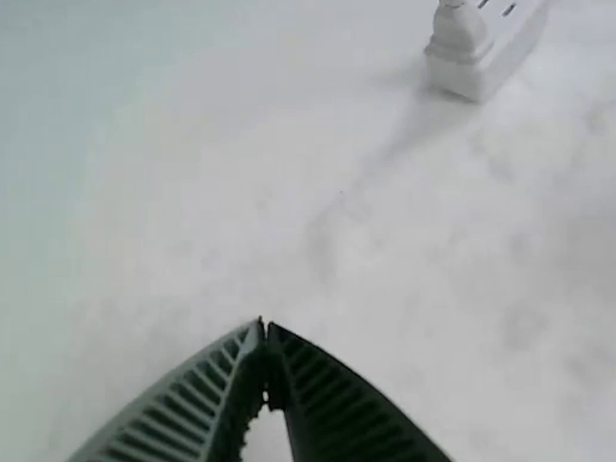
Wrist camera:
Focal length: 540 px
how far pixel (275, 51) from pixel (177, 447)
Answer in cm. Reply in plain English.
The estimated distance from pixel (177, 447) to pixel (275, 51) is 22.8 cm.
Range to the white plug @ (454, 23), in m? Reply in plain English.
The z-distance from the camera to the white plug @ (454, 23) is 0.195 m.
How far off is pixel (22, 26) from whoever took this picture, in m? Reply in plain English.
Looking through the camera, pixel (22, 26) is about 0.388 m away.
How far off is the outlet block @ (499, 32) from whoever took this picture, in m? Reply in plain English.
The estimated depth of the outlet block @ (499, 32) from the camera is 0.205 m.
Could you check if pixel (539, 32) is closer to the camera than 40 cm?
Yes.
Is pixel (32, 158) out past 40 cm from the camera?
No.
